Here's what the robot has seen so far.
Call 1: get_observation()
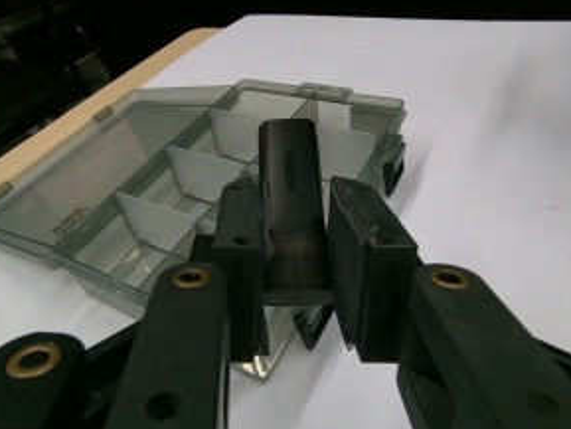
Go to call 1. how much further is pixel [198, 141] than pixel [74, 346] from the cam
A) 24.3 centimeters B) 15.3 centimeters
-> A)
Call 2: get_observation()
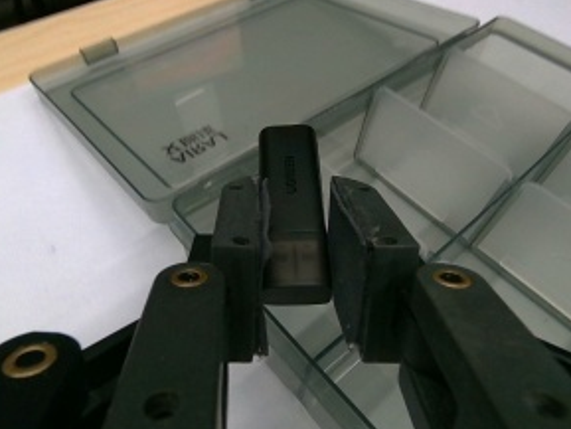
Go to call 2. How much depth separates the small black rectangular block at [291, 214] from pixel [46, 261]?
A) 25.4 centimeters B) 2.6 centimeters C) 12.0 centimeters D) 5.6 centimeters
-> D)
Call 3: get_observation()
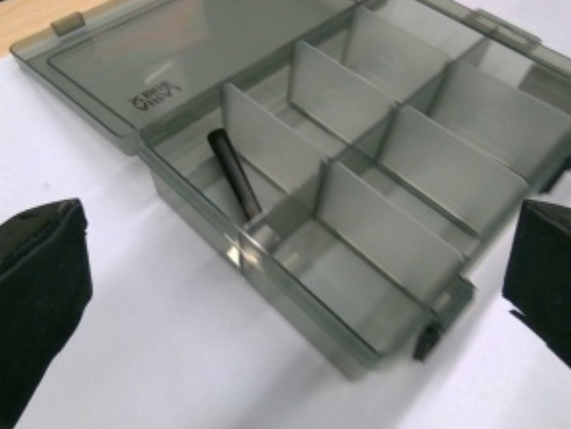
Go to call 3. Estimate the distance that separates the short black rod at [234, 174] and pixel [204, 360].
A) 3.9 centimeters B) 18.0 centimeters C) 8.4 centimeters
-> C)
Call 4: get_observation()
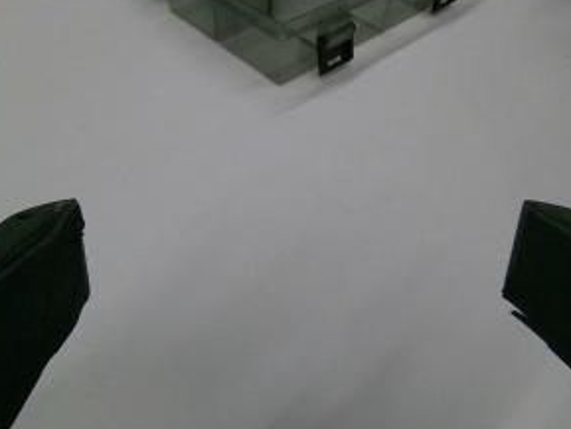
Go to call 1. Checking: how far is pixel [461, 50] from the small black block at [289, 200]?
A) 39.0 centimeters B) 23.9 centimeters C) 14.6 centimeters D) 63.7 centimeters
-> A)
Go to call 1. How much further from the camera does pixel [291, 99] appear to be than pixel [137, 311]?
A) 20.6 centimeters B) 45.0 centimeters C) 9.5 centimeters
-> C)
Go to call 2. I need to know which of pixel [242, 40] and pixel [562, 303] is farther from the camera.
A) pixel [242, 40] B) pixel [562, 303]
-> A)
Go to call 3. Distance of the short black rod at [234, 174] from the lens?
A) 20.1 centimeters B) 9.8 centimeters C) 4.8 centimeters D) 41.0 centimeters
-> A)
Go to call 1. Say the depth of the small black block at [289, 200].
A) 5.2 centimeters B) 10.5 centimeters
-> B)
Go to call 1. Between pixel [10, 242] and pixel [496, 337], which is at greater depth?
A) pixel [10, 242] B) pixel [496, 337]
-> A)
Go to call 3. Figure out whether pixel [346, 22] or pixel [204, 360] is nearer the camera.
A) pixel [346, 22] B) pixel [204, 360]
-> B)
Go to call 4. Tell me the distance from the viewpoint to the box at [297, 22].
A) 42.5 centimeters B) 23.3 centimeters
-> B)
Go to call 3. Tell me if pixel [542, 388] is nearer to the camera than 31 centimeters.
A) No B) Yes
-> B)
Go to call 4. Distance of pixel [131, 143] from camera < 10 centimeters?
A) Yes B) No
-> B)
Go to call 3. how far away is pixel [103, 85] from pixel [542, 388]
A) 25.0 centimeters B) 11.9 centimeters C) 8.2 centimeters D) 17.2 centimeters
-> A)
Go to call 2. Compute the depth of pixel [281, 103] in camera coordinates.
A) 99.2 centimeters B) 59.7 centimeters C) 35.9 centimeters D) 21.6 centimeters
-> D)
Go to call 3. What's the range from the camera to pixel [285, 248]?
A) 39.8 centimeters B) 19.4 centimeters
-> B)
